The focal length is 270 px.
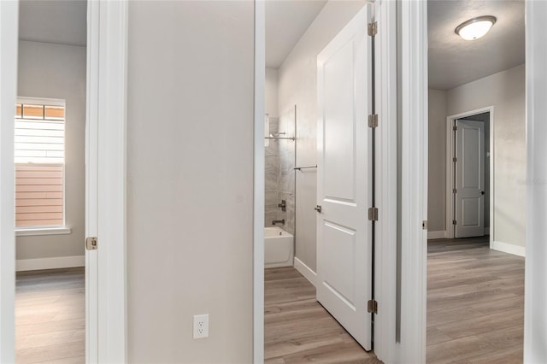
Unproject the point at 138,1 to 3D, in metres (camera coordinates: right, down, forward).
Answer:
(-0.65, -0.86, 1.31)

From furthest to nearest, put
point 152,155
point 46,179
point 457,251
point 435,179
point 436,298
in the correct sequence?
point 435,179 → point 457,251 → point 436,298 → point 46,179 → point 152,155

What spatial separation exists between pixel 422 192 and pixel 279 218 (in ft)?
9.35

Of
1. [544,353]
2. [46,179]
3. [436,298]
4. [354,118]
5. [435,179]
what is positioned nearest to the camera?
[544,353]

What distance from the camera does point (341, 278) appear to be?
2166 millimetres

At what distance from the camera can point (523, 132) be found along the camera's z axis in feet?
11.5

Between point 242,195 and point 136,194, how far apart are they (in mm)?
517

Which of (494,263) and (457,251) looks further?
(457,251)

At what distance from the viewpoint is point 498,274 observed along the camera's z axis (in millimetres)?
3186

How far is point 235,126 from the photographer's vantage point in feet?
4.79

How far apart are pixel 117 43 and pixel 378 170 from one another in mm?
1608

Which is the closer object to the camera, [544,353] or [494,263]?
[544,353]

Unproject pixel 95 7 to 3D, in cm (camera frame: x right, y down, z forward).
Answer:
(-80, -79, 123)

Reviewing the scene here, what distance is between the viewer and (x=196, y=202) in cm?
140

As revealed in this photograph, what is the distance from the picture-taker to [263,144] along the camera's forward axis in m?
1.49

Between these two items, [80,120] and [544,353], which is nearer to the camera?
[544,353]

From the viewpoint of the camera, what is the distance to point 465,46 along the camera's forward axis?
137 inches

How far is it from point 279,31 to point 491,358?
3.62m

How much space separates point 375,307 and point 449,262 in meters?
2.55

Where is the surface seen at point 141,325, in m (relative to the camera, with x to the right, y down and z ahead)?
(-0.64, 0.70, 1.33)

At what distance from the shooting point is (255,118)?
4.85ft

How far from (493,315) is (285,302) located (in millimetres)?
1726

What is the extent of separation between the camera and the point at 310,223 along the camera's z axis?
319 cm
